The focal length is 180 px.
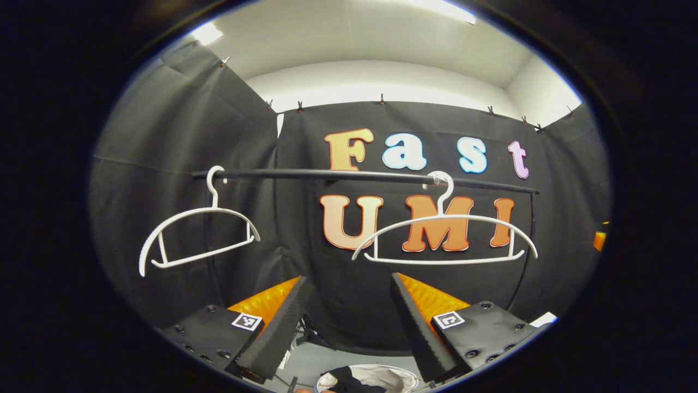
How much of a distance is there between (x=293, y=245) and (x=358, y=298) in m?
0.533

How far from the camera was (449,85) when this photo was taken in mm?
914

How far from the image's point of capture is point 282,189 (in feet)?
3.220

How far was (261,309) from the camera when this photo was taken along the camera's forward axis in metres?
0.081

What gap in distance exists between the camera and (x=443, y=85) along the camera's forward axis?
36.42 inches

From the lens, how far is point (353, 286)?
890 mm

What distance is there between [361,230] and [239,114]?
1.010m

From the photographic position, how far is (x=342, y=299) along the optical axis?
0.903 metres

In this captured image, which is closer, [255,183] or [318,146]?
[255,183]

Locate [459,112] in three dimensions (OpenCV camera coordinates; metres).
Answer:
(0.727, -0.644, 0.832)

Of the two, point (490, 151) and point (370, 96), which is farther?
point (370, 96)

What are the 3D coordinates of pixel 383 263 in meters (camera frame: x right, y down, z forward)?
(0.184, 0.381, 0.852)

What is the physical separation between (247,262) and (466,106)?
177.4 centimetres

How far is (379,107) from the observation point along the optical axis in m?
1.014

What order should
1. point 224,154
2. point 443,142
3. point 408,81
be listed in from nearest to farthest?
point 224,154 < point 443,142 < point 408,81

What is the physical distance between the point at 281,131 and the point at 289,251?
3.030 ft

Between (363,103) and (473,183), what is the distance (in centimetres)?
104.2

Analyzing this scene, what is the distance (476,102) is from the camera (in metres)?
0.846

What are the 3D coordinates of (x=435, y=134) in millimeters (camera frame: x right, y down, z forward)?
(520, -439, 880)

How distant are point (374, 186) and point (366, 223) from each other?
0.222 meters

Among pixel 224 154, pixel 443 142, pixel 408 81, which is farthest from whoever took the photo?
pixel 408 81

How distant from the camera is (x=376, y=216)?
875 mm

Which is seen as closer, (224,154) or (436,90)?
(224,154)
